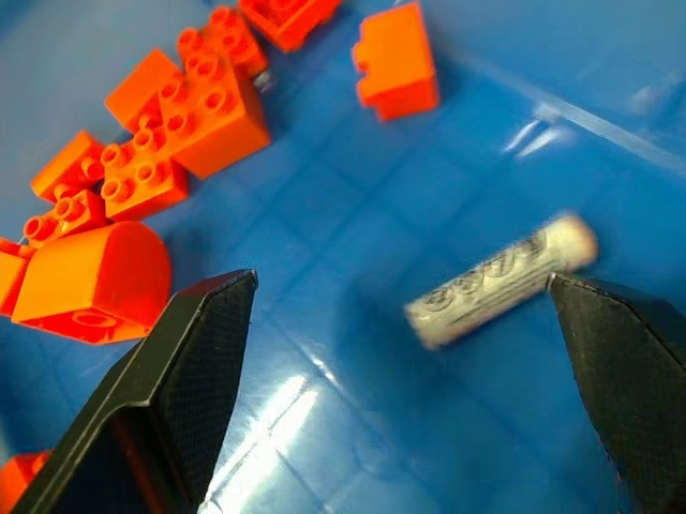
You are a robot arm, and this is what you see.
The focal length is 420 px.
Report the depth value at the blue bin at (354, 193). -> around 0.137 m
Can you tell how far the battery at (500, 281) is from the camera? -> around 0.107 m
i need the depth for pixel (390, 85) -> around 0.132 m
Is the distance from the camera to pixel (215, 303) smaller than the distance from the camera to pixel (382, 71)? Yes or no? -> yes
